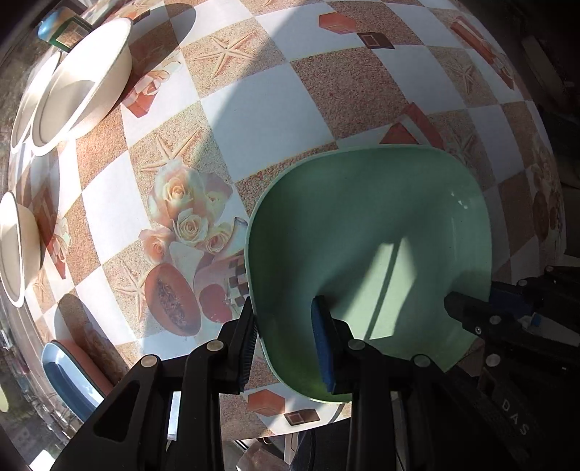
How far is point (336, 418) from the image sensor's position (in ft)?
0.479

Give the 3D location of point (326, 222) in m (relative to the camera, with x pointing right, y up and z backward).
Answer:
(0.021, 0.012, -0.113)

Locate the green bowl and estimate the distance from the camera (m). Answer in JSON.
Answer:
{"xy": [369, 232], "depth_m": 0.116}

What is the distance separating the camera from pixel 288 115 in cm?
12.1

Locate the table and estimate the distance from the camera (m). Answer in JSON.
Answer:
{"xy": [261, 108], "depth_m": 0.120}

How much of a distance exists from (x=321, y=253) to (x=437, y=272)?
0.077 meters

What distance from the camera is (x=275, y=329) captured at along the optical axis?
0.108 meters

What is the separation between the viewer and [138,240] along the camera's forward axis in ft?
0.438

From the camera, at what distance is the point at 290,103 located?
120mm

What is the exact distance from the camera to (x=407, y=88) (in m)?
0.116

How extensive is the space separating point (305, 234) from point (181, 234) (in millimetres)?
80

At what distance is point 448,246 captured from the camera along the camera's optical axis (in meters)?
0.112

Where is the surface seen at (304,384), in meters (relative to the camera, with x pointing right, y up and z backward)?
(0.010, -0.072, -0.101)

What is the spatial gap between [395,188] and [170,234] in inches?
5.47

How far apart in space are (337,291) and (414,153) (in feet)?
0.284

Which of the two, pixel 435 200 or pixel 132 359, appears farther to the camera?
pixel 132 359

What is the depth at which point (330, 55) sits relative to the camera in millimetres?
114
